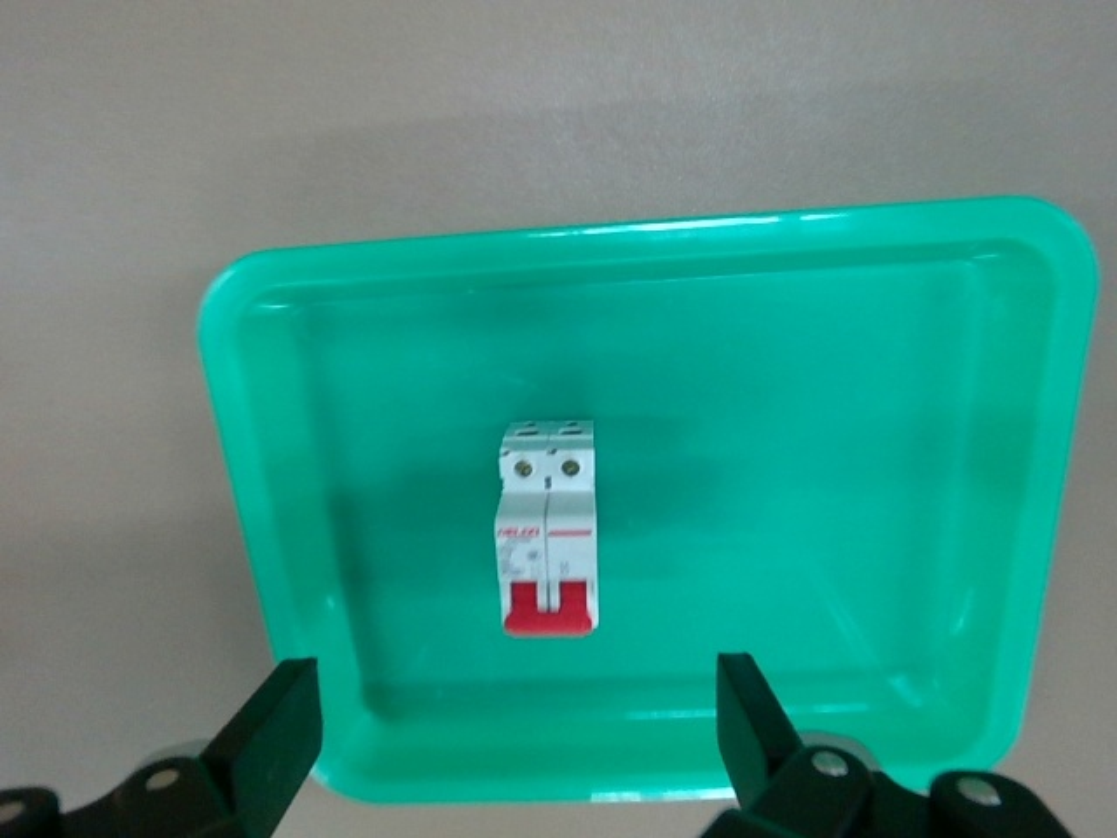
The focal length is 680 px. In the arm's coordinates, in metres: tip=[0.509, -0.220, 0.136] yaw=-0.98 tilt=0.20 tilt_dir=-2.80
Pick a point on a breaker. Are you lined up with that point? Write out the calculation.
Breaker: at (548, 498)
Where the gripper would land: (539, 530)
Error right in the picture ≈ 0.003 m
Error up in the picture ≈ 0.006 m
Picture right, in the arm's axes = (cos(yaw), sin(yaw)) = (cos(-0.98), sin(-0.98)) = (0.557, -0.830)
Picture up, in the arm's axes = (-sin(yaw), cos(yaw)) = (0.830, 0.557)
Move = error right · picture right + error up · picture up = 0.003 · (0.557, -0.830) + 0.006 · (0.830, 0.557) = (0.007, 0.001) m
Goal = tip + move = (0.509, -0.220) + (0.007, 0.001) = (0.516, -0.219) m
Length of the move = √(0.007² + 0.001²) = 0.007 m
Lined up (within 0.02 m)? 0.007 < 0.02, so yes
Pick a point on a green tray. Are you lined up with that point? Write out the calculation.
Green tray: at (828, 393)
Where the gripper would land: (539, 530)
Error right in the picture ≈ 0.116 m
Error up in the picture ≈ 0.033 m
Picture right, in the arm's axes = (cos(yaw), sin(yaw)) = (cos(-0.98), sin(-0.98)) = (0.557, -0.830)
Picture up, in the arm's axes = (-sin(yaw), cos(yaw)) = (0.830, 0.557)
Move = error right · picture right + error up · picture up = 0.116 · (0.557, -0.830) + 0.033 · (0.830, 0.557) = (0.092, -0.078) m
Goal = tip + move = (0.509, -0.220) + (0.092, -0.078) = (0.601, -0.298) m
Length of the move = √(0.092² + (-0.078)²) = 0.121 m
Lined up (within 0.02 m)? 0.121 ≥ 0.02, so no
